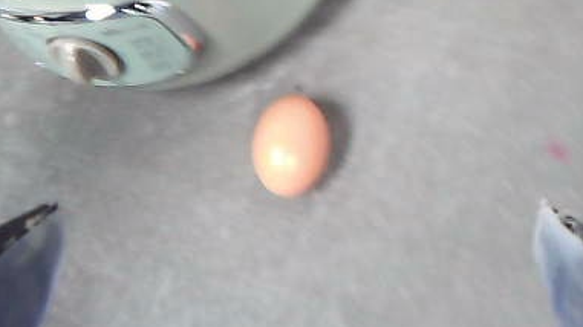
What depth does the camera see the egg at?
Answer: Roughly 37.9 cm.
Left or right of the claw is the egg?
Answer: I'd say left.
